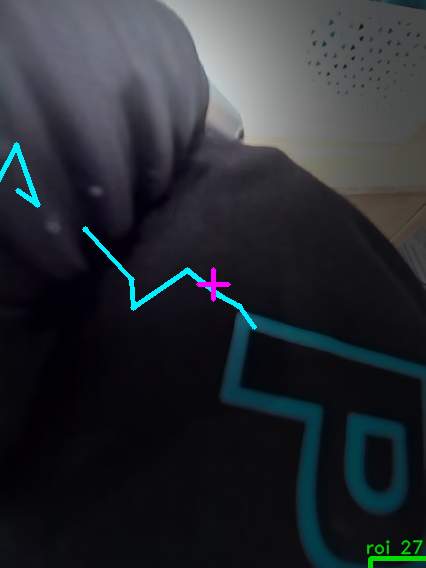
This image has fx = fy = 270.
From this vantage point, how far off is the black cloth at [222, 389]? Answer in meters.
0.055m.
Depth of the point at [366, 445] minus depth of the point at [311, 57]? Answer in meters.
-0.199m.
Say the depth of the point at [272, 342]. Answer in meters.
0.061m.
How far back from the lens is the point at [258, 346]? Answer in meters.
0.060m.
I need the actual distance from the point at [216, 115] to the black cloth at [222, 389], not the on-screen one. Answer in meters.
0.079m.
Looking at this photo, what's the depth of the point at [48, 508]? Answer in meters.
0.045m.
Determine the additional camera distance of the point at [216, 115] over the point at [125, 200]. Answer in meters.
0.024m.
